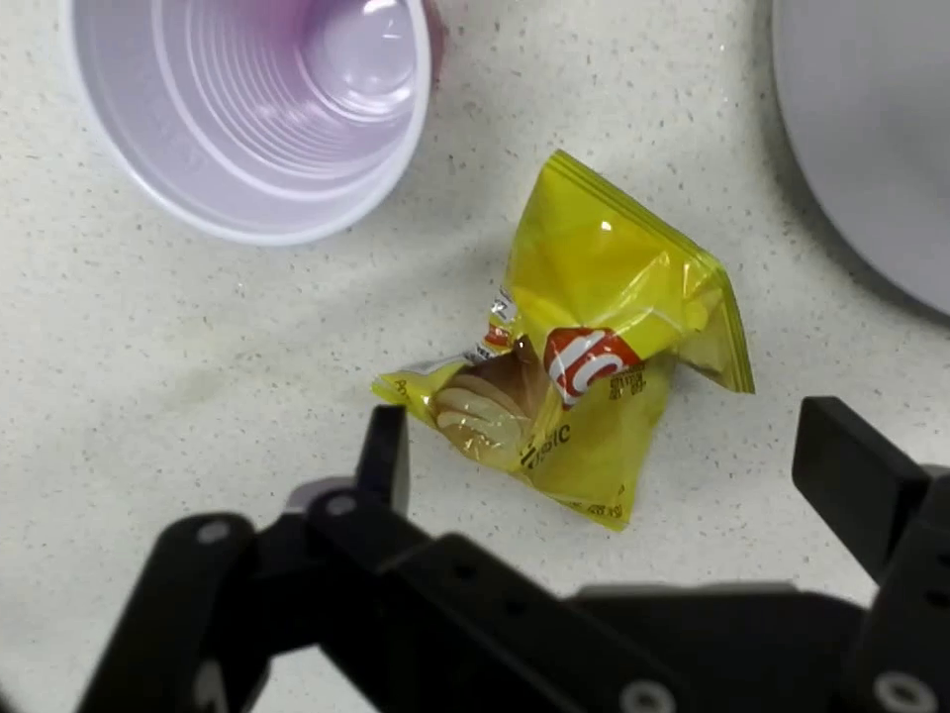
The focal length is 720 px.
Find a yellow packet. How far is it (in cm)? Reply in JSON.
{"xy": [616, 303], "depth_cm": 23.8}
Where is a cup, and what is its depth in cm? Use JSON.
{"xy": [255, 97], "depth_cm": 24.8}
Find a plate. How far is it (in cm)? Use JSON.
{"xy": [937, 87], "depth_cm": 25.7}
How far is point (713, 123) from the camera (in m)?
0.28
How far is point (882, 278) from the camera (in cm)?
29.2
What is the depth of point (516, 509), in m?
0.36
